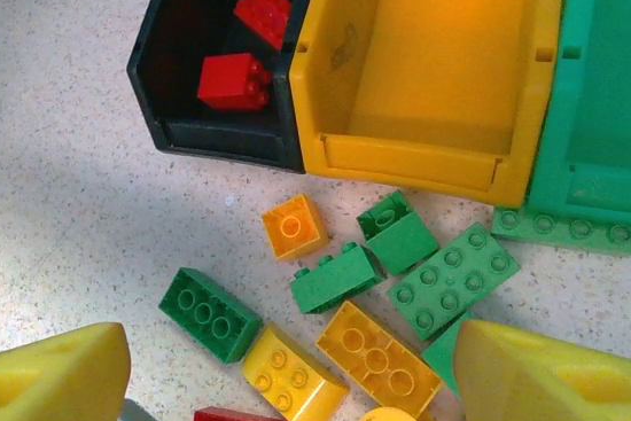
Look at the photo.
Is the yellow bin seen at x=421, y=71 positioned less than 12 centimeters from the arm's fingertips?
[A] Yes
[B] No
B
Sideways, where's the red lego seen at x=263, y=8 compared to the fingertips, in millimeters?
18 millimeters to the left
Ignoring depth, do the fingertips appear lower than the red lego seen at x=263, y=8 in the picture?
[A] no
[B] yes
B
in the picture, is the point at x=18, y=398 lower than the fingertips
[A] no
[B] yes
B
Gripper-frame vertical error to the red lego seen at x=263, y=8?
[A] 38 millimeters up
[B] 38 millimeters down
A
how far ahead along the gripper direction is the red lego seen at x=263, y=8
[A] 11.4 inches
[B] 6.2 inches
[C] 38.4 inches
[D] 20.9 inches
A
